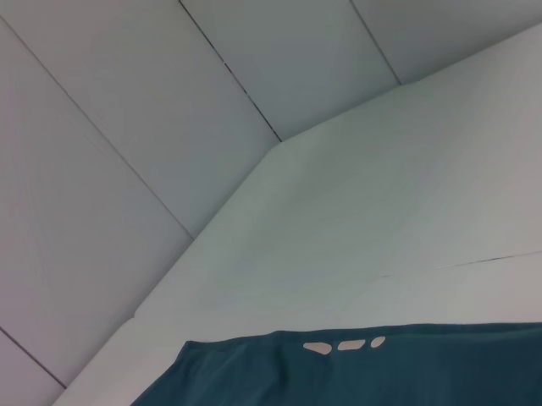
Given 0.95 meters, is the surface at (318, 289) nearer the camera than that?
yes
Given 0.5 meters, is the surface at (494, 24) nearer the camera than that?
no
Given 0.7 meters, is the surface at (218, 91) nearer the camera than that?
no
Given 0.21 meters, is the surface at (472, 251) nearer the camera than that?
no
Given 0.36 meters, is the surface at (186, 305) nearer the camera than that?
no
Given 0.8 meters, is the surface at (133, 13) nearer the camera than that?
no
